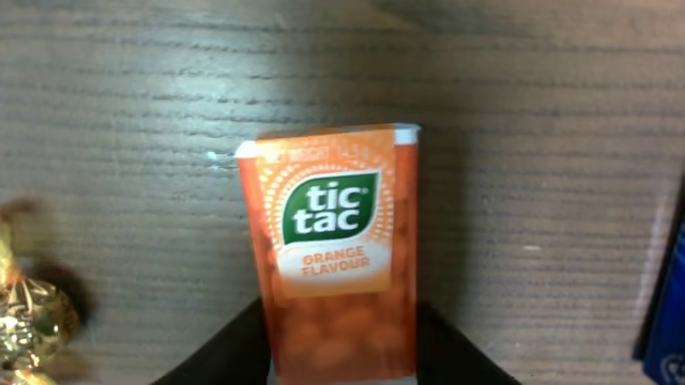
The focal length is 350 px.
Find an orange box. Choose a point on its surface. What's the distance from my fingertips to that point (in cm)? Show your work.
Where the fingertips would meet: at (335, 321), depth: about 9.6 cm
Orange box: at (329, 180), depth: about 7.2 cm
Forward = object depth - fingertip depth = 7.2 - 9.6 = -2.4 cm
Right of the fingertips: about -0.1 cm
Down from the fingertips: about -3.8 cm
Total distance = sqrt(forward^2 + right^2 + down^2) = sqrt((-2.4)^2 + (-0.1)^2 + (-3.8)^2) = 4.5 cm
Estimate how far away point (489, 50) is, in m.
0.079
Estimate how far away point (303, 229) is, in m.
0.075
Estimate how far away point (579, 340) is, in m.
0.104
